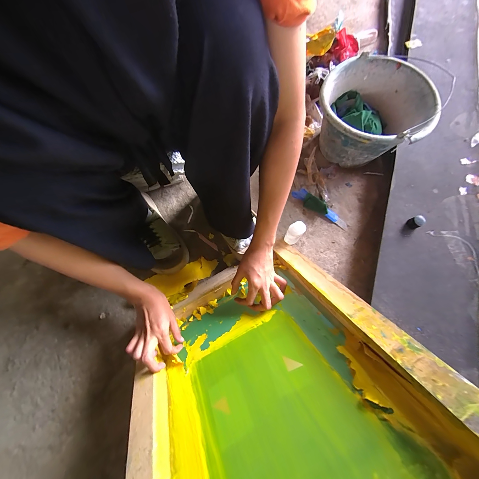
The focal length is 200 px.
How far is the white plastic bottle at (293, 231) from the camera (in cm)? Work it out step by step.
Edge pixels: (302, 222), (286, 243)
True span across the line of sight ~ 6.3 cm
Span in pixels = sqrt((302 - 286)**2 + (243 - 222)**2) = 26 px
Depth = focal length * true span / span in pixels = 200 * 6.3 / 26 = 48.5 cm
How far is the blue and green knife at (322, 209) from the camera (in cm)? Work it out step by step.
Edge pixels: (292, 191), (347, 227)
True span across the line of sight ~ 17.0 cm
Span in pixels = sqrt((347 - 292)**2 + (227 - 191)**2) = 66 px
Depth = focal length * true span / span in pixels = 200 * 17.0 / 66 = 51.5 cm
